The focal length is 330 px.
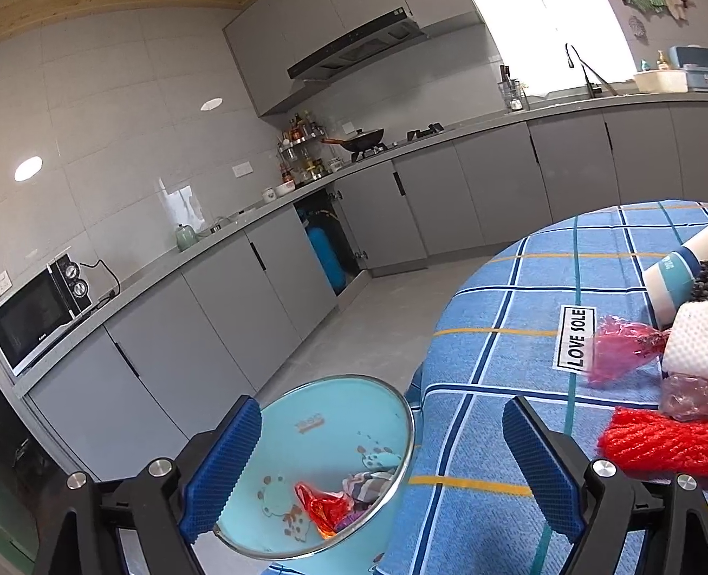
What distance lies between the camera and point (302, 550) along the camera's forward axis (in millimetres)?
178

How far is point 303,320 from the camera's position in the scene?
5.750 feet

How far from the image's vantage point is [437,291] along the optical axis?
1.787 metres

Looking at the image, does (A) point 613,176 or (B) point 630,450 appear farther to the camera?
(A) point 613,176

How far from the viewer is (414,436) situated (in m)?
0.240

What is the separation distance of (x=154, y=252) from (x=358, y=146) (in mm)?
1431

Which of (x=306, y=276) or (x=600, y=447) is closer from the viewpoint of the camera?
(x=600, y=447)

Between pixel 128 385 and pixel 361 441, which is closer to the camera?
pixel 361 441

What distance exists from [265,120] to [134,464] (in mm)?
2504

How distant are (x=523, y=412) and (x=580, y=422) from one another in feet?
0.426

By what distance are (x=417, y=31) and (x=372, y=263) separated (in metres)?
1.666

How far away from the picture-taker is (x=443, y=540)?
0.490ft

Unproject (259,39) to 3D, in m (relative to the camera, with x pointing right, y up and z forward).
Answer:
(-0.778, 1.942, 2.000)

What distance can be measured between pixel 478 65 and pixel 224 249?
1.959 m

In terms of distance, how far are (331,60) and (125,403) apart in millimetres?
2275

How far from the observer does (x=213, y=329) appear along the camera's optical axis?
4.267ft

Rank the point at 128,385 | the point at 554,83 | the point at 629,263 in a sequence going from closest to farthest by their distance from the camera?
the point at 629,263
the point at 128,385
the point at 554,83

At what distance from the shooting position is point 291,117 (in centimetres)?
258.2

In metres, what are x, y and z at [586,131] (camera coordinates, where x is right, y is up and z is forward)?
(1.151, 0.824, 1.259)

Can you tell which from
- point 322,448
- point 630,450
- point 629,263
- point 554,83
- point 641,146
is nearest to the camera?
point 630,450

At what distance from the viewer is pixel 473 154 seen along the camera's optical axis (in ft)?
5.335

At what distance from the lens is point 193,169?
1875 millimetres

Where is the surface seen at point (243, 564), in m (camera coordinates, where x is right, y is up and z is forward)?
(-0.361, -0.823, 0.710)
